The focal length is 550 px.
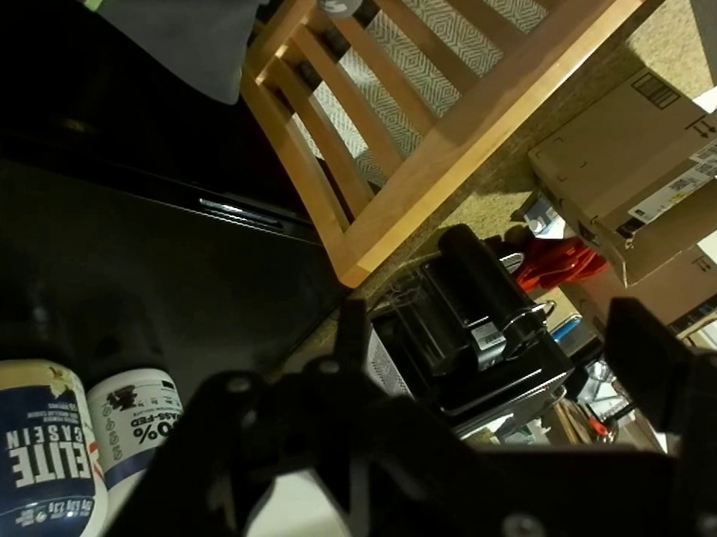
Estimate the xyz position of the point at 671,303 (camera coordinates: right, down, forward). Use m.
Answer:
(0.788, 0.088, 1.340)

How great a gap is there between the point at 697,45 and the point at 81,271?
1.110 metres

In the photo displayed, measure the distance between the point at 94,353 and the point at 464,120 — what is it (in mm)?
672

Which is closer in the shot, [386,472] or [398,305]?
[386,472]

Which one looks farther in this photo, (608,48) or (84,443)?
(608,48)

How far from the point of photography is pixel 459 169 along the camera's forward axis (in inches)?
23.58

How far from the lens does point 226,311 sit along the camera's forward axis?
0.962m

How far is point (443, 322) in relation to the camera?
1.066m

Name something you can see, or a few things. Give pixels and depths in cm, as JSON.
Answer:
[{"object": "shorts", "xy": [194, 48], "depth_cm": 35.0}]

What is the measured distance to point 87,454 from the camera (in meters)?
0.764

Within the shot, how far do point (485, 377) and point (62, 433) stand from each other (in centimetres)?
71.9

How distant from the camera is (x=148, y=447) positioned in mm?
861

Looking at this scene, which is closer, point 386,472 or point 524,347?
point 386,472

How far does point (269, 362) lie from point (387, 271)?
327 millimetres

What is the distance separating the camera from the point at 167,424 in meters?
0.902

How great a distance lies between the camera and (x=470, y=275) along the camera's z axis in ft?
3.392

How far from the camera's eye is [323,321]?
115.2 centimetres

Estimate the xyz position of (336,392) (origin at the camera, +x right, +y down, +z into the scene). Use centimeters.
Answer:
(-0.4, 2.5, 11.1)
